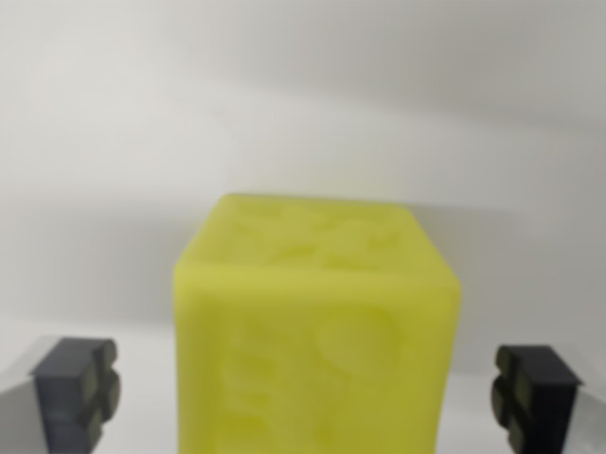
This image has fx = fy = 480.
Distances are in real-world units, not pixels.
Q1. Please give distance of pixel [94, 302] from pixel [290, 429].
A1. 7.8 cm

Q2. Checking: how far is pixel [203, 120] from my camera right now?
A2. 13.0 cm

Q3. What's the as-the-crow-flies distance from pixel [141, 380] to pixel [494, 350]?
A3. 10.8 cm

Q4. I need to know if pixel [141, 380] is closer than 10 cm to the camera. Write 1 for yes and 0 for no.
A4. 0

